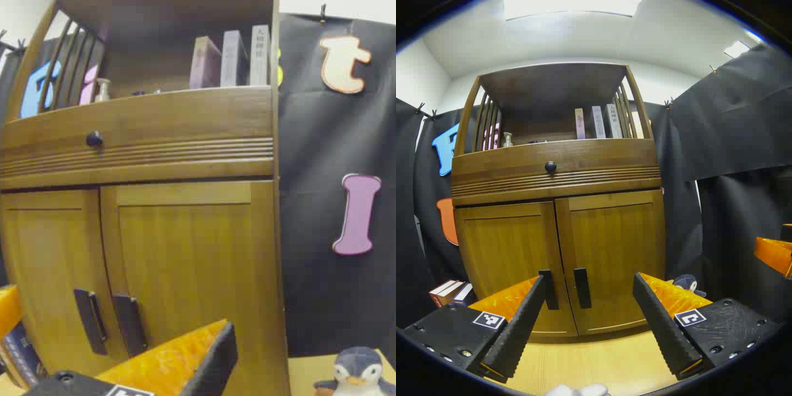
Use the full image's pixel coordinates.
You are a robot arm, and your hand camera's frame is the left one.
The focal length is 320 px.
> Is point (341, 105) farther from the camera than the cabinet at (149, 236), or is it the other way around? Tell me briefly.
Point (341, 105).
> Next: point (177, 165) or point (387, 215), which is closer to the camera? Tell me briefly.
Point (177, 165), it seems.
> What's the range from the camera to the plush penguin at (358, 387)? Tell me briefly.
Depth: 44 cm.
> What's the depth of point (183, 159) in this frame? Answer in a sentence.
The camera is 45 cm from point (183, 159).
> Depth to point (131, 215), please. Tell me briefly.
Estimated at 48 cm.
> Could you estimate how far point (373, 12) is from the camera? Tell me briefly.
About 90 cm from the camera.
